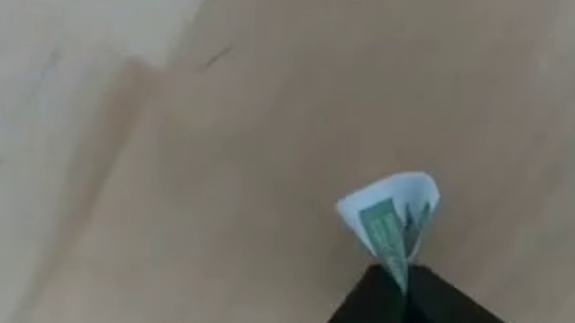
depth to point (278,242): 4.1 in.
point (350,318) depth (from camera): 3.2 in.
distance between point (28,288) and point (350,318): 2.3 in.
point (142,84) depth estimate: 3.8 in.
